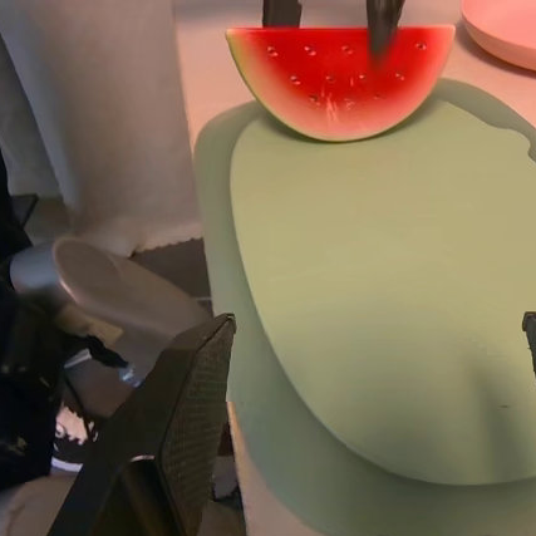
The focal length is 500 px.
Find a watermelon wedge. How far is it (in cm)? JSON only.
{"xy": [316, 78], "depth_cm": 28.7}
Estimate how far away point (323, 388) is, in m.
0.182
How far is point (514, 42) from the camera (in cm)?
35.0
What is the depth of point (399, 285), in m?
0.217
